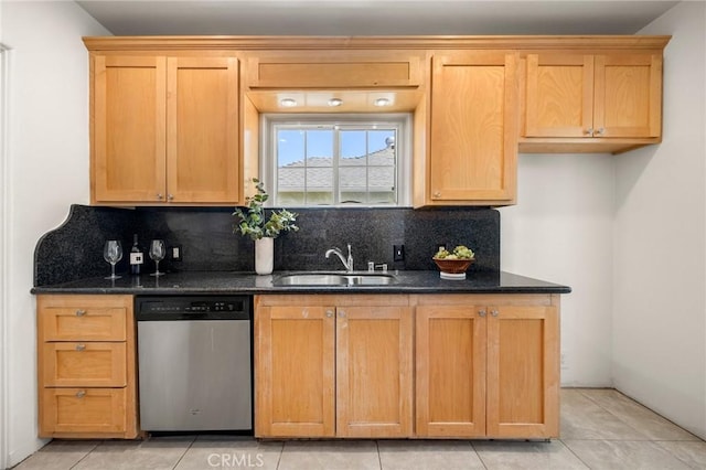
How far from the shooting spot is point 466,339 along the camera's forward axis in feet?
6.31

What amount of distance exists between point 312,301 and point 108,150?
1593mm

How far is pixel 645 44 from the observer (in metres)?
2.23

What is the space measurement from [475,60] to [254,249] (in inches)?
76.0

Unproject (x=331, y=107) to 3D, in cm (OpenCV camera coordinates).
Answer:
(-15, -90, 256)

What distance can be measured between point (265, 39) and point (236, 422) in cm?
221

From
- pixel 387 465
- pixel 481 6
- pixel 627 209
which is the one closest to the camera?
pixel 387 465

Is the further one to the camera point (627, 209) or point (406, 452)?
point (627, 209)

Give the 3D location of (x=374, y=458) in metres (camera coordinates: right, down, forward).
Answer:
(0.11, 1.15, 1.87)

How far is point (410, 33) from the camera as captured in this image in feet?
8.12

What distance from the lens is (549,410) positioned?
1910mm

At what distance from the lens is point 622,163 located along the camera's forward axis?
2.61 m

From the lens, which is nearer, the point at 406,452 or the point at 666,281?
the point at 406,452

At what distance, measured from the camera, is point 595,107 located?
225 centimetres

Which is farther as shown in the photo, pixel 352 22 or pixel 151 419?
pixel 352 22

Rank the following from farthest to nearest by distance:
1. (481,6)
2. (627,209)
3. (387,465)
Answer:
(627,209)
(481,6)
(387,465)

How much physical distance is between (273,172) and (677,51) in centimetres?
271

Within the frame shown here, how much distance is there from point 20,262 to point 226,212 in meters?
1.15

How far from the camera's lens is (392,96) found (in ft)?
7.72

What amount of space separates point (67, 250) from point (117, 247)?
9.5 inches

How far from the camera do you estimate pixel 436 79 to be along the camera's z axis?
2201mm

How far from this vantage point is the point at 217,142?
2.24 metres

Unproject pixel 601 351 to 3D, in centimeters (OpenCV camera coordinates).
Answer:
(188, 88, 274)
